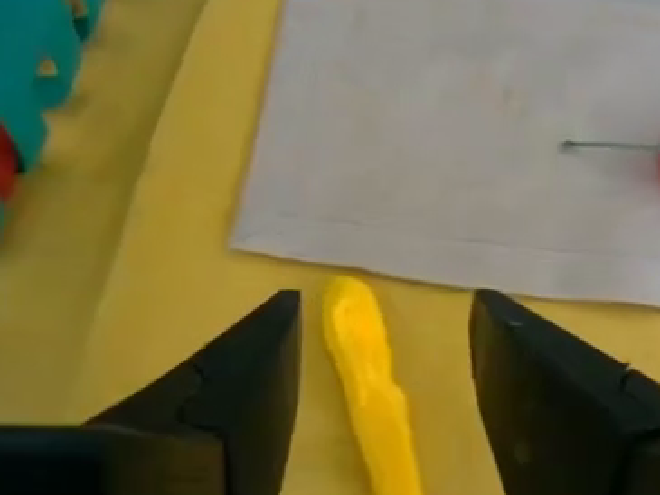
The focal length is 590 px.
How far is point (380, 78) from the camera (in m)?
0.197
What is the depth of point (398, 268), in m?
0.168
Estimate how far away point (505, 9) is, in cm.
21.4
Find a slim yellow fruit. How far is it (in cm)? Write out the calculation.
Location: (355, 329)
Opposite edges: (351, 415), (405, 399)
Size in the image = √((405 − 351)² + (415 − 399)²) = 56 px
Physical size ≈ 1.4 cm
Depth = focal length × physical size ÷ size in the image = 590 × 1.4 ÷ 56 = 14.8 cm
